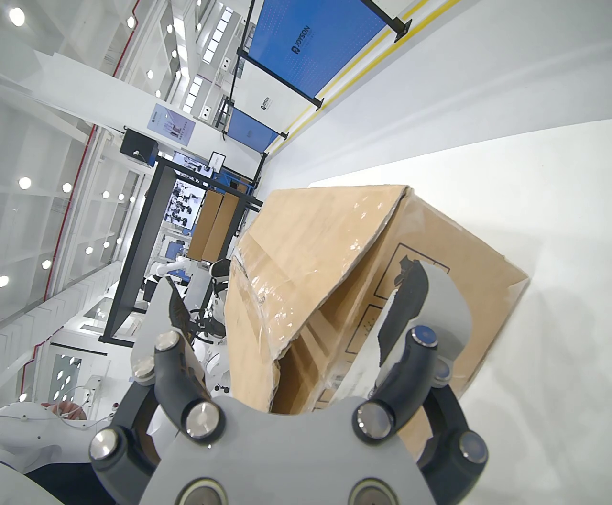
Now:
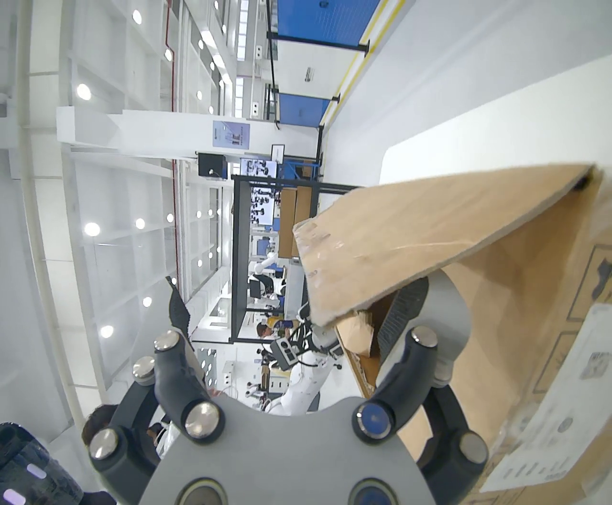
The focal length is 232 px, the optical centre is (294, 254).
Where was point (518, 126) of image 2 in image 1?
[401, 184]
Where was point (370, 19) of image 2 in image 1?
[332, 81]
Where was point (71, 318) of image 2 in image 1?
out of view
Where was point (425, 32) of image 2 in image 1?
[369, 108]
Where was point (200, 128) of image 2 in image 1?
[139, 105]
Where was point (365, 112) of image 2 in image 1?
[308, 153]
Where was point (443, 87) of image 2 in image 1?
[371, 155]
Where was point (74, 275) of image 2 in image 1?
out of view
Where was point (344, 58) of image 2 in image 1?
[299, 103]
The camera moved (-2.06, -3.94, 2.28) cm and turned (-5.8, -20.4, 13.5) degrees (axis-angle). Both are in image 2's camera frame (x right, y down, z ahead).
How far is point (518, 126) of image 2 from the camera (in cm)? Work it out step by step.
Match in image 1: (401, 184)
Lens distortion: too large to triangulate
Depth ≈ 23.8 cm
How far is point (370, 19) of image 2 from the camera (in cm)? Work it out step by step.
Match in image 1: (332, 81)
Lens distortion: too large to triangulate
Depth ≈ 186.4 cm
